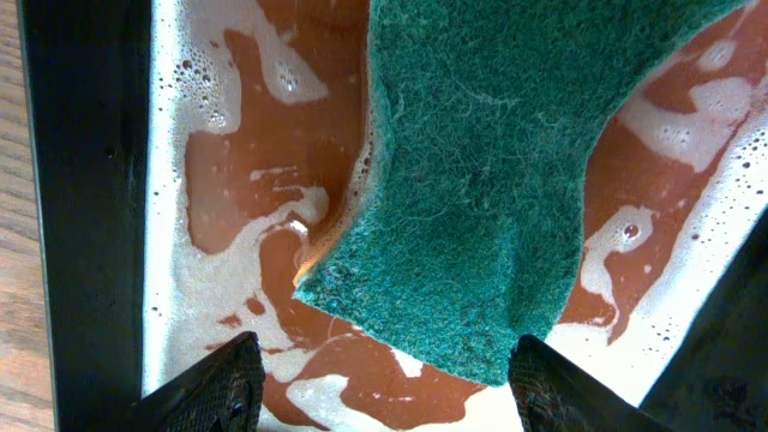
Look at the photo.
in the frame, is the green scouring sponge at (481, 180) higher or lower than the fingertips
higher

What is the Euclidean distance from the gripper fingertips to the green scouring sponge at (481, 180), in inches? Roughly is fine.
about 2 in

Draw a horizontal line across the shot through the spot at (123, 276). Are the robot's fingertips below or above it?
below

